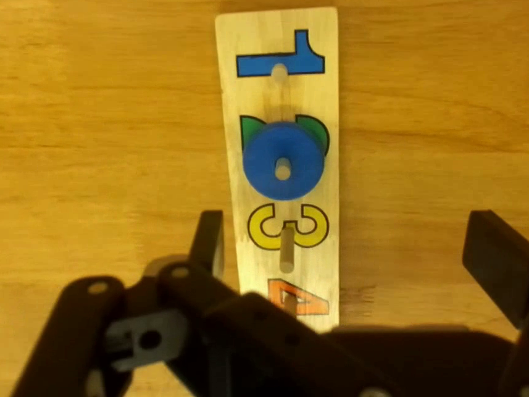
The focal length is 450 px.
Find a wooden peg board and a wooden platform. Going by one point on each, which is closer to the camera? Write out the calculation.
Wooden peg board: at (263, 37), depth ≈ 20.0 cm
Wooden platform: at (50, 158), depth ≈ 23.7 cm
Depths: 20.0 < 23.7
Closer to the camera: wooden peg board
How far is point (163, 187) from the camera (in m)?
0.240
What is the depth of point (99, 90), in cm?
22.2
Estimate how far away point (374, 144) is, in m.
0.224
